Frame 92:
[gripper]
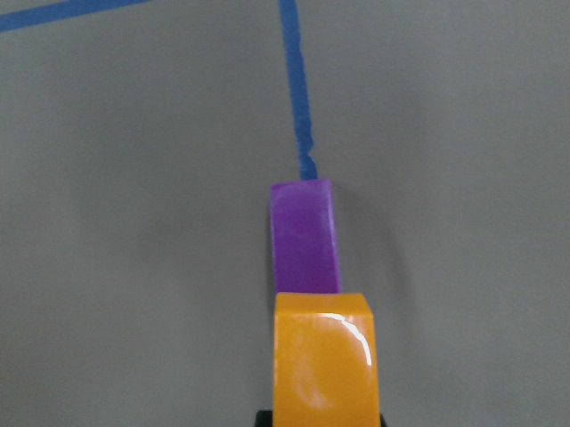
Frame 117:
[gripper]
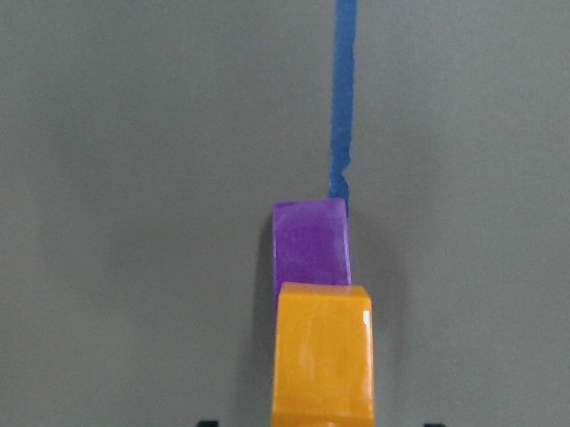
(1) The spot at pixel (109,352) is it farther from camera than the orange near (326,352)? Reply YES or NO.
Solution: YES
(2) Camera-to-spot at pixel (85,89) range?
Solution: 201 mm
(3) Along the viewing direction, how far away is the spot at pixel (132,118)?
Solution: 200 mm
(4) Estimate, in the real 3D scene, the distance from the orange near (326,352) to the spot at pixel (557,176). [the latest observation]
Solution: 139 mm
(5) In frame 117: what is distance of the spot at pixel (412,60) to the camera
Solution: 191 mm
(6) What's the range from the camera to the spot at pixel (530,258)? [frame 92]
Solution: 217 mm
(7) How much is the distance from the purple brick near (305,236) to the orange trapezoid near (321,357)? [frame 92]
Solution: 81 mm
